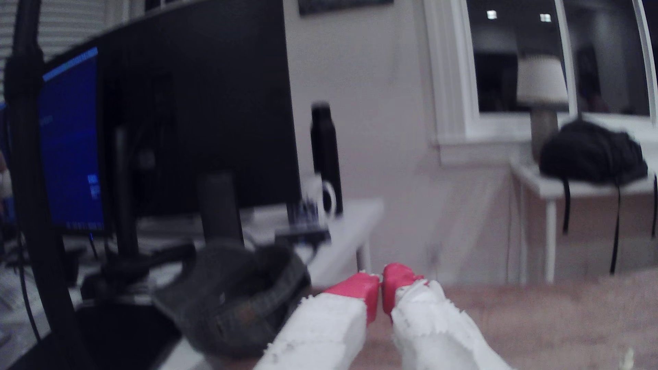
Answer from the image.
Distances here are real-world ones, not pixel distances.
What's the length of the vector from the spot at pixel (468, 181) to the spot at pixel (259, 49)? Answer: About 1.49 m
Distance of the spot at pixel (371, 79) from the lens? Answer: About 1.94 m
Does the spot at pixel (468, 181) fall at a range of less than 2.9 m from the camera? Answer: Yes
